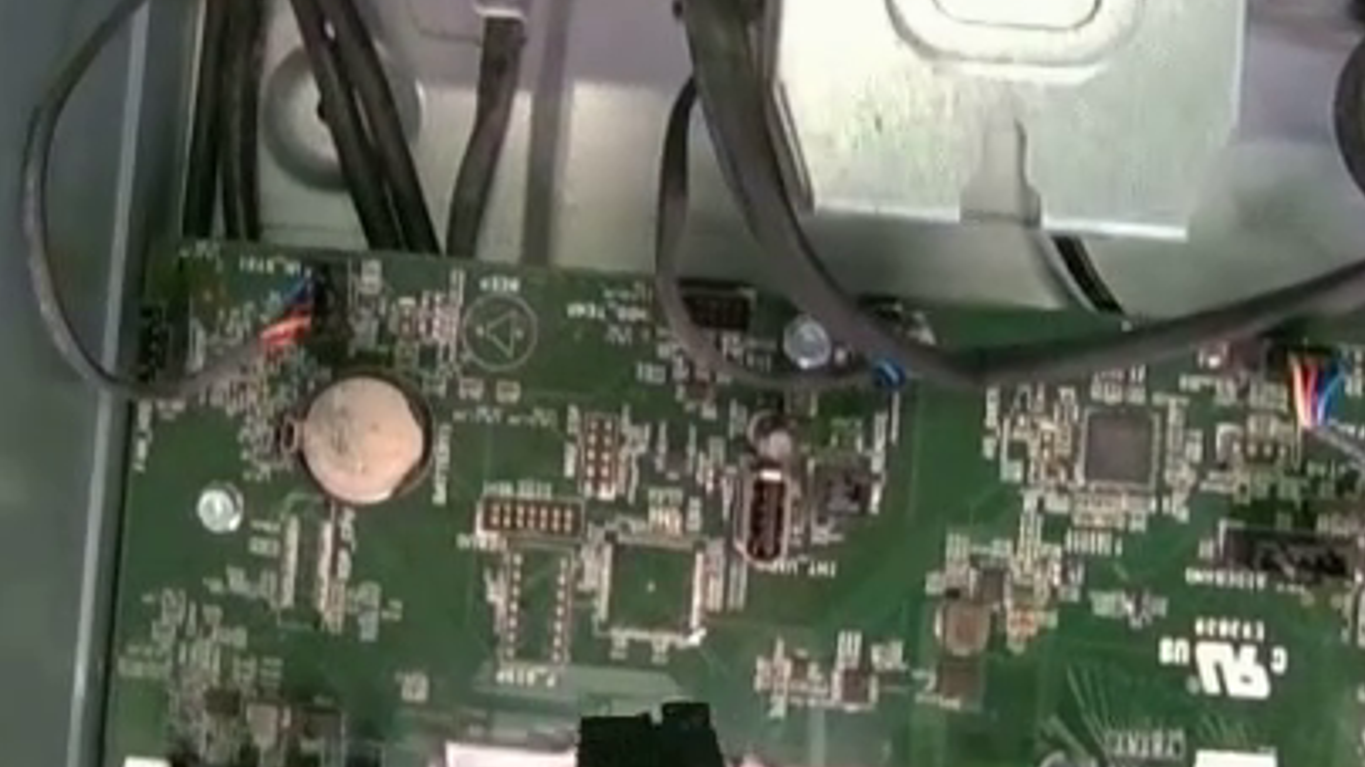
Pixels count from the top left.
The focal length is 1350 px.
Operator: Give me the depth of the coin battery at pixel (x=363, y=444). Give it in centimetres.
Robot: 21.6
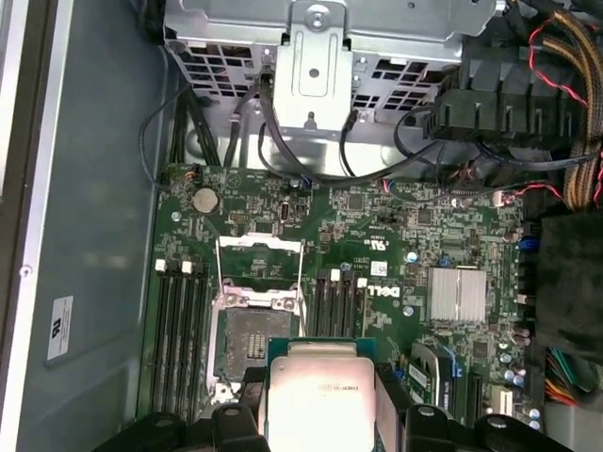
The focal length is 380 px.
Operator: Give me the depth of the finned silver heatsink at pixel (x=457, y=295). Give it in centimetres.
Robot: 29.8
